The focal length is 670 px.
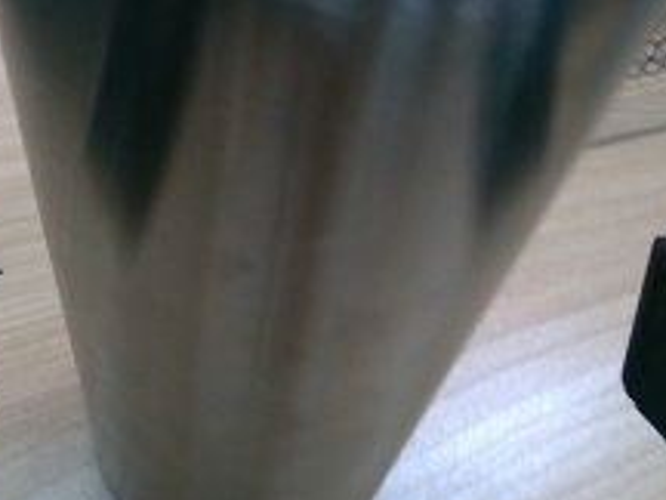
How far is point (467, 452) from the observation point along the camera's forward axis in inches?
8.04

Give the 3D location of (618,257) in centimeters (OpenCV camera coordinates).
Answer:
(10.9, 0.3, 27.0)

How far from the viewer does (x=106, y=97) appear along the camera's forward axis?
0.075 m

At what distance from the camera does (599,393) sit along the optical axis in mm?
227

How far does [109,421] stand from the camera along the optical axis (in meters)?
0.140

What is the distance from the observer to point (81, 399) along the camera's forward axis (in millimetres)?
193

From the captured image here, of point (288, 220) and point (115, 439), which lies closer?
point (288, 220)

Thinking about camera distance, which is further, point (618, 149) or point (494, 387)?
point (618, 149)

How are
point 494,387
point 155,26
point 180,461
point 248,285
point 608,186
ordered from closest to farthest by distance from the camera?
1. point 155,26
2. point 248,285
3. point 180,461
4. point 494,387
5. point 608,186

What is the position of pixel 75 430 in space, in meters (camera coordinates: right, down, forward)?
(-0.075, 0.052, 0.186)

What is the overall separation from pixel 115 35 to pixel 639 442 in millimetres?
207

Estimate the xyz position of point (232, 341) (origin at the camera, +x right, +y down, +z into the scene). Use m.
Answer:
(-0.015, 0.014, 0.100)

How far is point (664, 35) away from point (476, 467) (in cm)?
30.0

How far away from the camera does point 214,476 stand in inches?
5.24

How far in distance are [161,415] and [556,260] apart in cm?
18.5

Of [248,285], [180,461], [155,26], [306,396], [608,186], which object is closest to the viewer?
[155,26]

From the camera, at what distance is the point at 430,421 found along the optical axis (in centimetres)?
20.9

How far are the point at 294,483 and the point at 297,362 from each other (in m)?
0.045

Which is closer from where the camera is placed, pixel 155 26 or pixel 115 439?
pixel 155 26

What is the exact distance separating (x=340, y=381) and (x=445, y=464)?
4.11 inches

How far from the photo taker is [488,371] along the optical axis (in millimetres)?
225

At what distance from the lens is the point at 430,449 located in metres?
0.203
